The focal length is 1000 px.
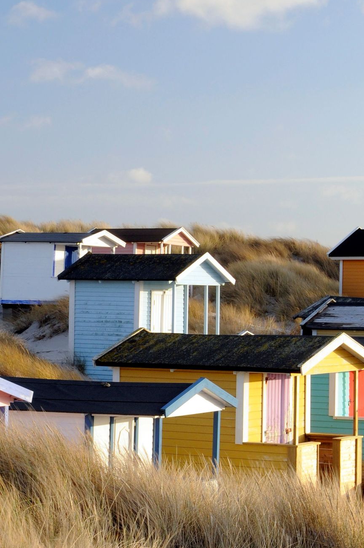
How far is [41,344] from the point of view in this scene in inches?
1444

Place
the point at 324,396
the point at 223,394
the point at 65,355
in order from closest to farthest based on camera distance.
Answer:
1. the point at 223,394
2. the point at 324,396
3. the point at 65,355

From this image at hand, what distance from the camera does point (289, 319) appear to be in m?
44.7

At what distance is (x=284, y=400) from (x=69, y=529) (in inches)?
413

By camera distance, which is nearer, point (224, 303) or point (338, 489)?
point (338, 489)

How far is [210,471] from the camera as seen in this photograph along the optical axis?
37.5ft

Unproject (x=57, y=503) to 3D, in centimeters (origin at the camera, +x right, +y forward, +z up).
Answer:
(-99, 787, -182)

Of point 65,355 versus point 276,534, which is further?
point 65,355

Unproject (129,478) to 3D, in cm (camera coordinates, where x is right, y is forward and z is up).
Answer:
(-49, 915, -189)

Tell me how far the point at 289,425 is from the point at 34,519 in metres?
10.4

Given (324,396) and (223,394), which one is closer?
(223,394)

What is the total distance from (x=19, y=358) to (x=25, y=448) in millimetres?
18640

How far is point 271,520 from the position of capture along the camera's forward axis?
8805mm

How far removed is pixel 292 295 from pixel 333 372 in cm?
2937

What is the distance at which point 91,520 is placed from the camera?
7.85m

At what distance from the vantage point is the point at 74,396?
41.3ft

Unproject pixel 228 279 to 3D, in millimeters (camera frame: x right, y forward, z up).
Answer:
(1564, 33688, -200)

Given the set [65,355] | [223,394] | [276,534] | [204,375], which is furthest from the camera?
[65,355]

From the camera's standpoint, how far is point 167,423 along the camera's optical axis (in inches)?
660

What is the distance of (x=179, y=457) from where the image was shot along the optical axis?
15.7 metres

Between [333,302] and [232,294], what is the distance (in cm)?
2048

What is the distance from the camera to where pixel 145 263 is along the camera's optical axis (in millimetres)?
31659

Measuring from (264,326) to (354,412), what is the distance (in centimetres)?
2244
